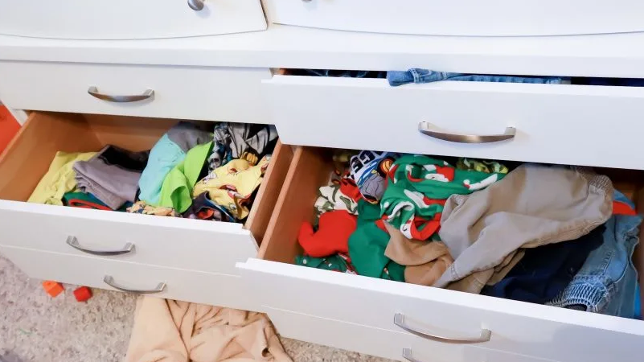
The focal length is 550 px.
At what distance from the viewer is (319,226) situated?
3.33 feet

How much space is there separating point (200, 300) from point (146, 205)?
0.70 feet

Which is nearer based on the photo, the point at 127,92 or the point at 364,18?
the point at 364,18

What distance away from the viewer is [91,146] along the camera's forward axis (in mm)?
1312

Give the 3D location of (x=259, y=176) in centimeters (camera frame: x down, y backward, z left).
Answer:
(-1, -97, 11)

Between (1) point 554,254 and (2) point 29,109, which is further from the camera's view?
(2) point 29,109

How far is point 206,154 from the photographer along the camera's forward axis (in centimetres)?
105

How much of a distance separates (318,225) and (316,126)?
0.26 m

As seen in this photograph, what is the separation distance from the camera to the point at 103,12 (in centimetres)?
84

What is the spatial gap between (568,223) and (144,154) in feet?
2.91

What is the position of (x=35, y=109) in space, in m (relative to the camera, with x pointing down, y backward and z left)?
(-0.14, -1.10, 0.57)

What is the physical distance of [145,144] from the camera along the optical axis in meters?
1.31

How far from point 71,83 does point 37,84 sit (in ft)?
0.26

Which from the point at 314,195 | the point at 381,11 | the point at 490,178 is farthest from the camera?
the point at 314,195

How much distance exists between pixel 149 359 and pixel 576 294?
0.76m

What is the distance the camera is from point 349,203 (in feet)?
3.33

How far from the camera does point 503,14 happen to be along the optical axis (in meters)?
0.69

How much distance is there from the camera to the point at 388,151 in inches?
34.9

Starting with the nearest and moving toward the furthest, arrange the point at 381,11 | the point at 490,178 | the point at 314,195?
1. the point at 381,11
2. the point at 490,178
3. the point at 314,195

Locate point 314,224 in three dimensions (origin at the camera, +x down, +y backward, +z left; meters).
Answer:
(0.08, -1.05, 0.01)

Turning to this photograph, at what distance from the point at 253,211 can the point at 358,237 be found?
0.61ft

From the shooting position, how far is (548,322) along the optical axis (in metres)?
0.66

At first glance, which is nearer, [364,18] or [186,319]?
[364,18]
